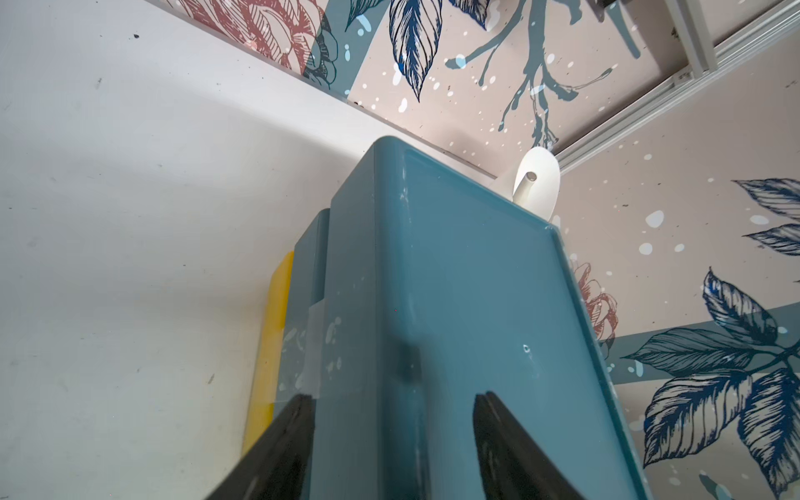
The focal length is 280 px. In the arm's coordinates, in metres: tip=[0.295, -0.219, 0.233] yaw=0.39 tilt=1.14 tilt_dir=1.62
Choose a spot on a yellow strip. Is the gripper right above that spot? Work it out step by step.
Yellow strip: pixel (256, 417)
Where the gripper would land: (388, 403)
Error right in the picture ≈ -0.001 m
Error up in the picture ≈ 0.001 m
Picture right, in the arm's axes = (cos(yaw), sin(yaw)) = (cos(0.39), sin(0.39)) = (0.925, 0.380)
Picture up, in the arm's axes = (-sin(yaw), cos(yaw)) = (-0.380, 0.925)
Move = error right * picture right + error up * picture up = -0.001 * (0.925, 0.380) + 0.001 * (-0.380, 0.925) = (-0.001, 0.001) m
Target = tip + move = (0.295, -0.219) + (-0.001, 0.001) = (0.294, -0.218) m
Distance to move = sqrt((-0.001)^2 + 0.001^2) = 0.001 m
Lined up (within 0.02 m)? 0.001 < 0.02, so yes
